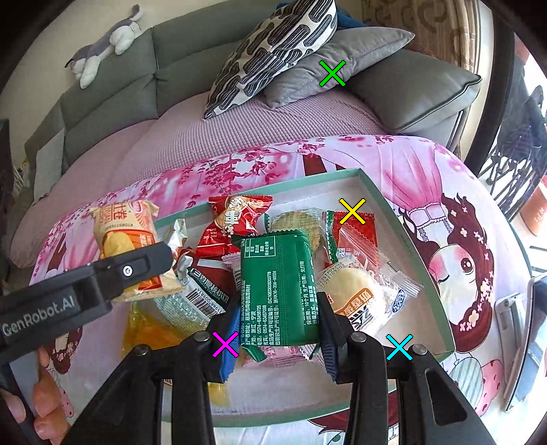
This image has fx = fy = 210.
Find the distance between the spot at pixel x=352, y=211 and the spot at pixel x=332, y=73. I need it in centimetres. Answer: 35.6 centimetres
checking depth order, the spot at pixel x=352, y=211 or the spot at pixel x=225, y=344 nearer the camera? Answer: the spot at pixel x=225, y=344
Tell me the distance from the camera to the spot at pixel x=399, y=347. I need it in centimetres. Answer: 14.8 centimetres
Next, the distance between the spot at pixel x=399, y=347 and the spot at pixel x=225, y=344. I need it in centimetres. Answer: 15.9 centimetres
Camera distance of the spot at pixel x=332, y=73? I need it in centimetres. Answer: 34.5 centimetres
